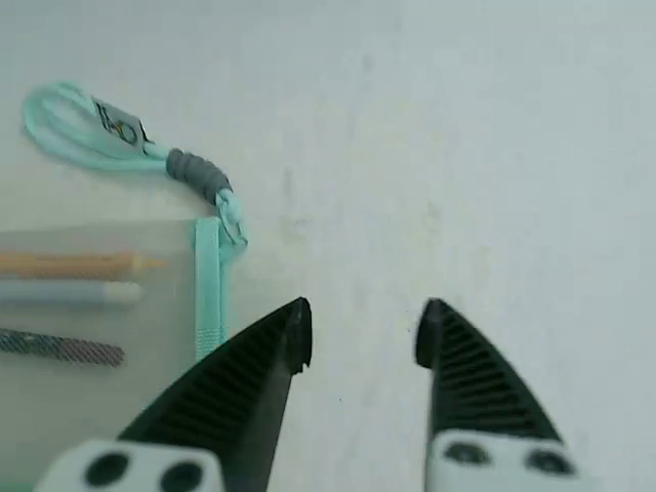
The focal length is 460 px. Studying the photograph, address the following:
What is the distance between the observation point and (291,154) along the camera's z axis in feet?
0.90

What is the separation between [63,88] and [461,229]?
255 millimetres

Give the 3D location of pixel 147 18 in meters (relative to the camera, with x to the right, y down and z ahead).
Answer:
(-0.127, -0.150, 0.307)

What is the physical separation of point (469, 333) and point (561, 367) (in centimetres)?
15.2

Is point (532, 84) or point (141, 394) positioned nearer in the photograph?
point (141, 394)

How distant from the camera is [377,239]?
25.8cm

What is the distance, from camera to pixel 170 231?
25.2 centimetres

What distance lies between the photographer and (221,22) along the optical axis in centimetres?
30.8

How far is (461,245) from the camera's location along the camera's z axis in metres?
0.26

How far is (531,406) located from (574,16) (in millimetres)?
331

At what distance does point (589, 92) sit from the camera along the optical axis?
0.30m

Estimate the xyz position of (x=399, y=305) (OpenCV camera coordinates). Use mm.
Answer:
(32, 32, 246)

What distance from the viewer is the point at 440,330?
117mm

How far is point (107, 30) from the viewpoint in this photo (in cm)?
30.2

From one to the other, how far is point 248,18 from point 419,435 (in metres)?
0.28

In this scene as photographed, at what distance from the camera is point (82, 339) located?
0.744ft

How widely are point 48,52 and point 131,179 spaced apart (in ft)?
0.37

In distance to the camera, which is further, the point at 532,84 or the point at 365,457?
the point at 532,84

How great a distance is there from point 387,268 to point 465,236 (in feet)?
0.16

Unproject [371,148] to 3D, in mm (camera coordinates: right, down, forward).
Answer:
(19, -59, 279)
